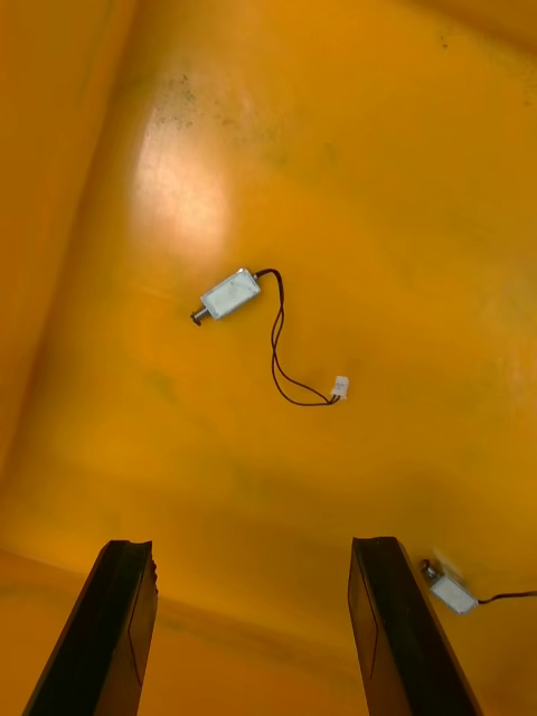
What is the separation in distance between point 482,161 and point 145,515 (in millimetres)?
203

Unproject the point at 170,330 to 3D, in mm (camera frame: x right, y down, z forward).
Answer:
(-35, -7, 179)

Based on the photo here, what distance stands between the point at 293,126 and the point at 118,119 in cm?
6.6

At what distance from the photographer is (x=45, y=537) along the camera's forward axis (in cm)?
19.7

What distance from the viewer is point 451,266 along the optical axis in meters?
0.176

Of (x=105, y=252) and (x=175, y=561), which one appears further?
(x=175, y=561)

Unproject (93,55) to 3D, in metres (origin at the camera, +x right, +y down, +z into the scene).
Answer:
(-0.057, -0.102, 0.152)

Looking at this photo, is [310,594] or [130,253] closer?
[130,253]

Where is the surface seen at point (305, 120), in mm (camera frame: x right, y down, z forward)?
(18, -85, 164)

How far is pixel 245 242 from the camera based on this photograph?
0.566ft

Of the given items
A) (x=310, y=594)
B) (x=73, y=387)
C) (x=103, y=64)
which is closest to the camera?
(x=103, y=64)

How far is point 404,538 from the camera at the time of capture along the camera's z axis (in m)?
0.201

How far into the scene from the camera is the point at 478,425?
0.623ft

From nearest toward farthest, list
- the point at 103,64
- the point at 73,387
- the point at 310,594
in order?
the point at 103,64 < the point at 73,387 < the point at 310,594

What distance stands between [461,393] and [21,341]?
0.181 metres

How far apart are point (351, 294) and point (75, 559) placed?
17.1cm

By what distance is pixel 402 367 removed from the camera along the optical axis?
0.604ft

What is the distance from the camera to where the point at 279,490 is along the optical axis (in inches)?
7.64

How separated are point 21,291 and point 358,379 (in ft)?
0.445

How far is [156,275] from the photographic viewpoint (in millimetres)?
174

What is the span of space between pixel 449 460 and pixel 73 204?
188 mm

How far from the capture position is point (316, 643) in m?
0.211

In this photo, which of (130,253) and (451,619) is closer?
(130,253)
